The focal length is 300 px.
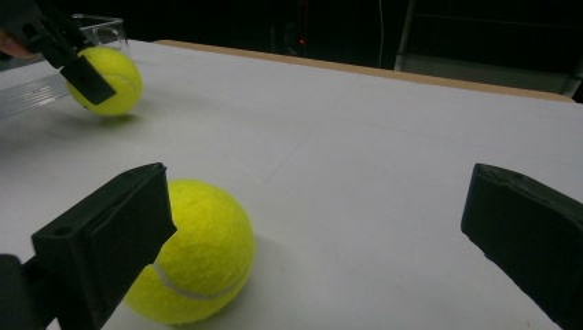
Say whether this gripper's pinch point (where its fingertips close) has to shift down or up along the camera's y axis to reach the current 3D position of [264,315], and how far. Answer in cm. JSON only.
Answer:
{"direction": "down", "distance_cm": 7.0}

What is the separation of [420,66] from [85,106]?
5.101 ft

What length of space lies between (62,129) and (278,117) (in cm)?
22.6

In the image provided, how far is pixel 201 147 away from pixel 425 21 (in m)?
1.493

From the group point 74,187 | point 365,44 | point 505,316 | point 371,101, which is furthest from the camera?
point 365,44

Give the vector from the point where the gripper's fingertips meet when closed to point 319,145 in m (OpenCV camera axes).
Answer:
(0.018, -0.025, 0.170)

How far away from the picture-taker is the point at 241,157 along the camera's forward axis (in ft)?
0.873

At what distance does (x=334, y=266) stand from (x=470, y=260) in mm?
83

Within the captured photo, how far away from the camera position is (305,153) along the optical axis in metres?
0.271

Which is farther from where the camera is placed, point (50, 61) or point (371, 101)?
point (371, 101)

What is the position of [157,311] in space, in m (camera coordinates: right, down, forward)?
(-0.054, 0.059, 0.120)

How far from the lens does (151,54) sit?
0.534 metres

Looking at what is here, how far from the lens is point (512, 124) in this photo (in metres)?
0.318

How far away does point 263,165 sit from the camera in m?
0.257

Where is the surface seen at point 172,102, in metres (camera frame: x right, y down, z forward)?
(-0.144, -0.076, 0.363)

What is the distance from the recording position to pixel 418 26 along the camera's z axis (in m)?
1.432

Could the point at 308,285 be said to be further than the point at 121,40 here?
No

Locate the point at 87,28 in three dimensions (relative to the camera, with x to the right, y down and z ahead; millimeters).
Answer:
(-260, -174, 378)

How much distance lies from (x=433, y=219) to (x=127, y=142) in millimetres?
277

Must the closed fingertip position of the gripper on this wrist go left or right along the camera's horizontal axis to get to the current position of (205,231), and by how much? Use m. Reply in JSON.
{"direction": "left", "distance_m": 0.044}

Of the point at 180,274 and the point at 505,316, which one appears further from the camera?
the point at 505,316

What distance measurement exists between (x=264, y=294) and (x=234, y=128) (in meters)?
0.189

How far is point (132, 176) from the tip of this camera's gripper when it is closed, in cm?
6.1

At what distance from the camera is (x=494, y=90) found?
42.4cm

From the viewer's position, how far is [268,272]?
17.2cm

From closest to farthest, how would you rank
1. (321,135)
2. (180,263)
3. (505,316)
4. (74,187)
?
1. (180,263)
2. (505,316)
3. (74,187)
4. (321,135)

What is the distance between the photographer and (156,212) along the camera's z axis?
7.8cm
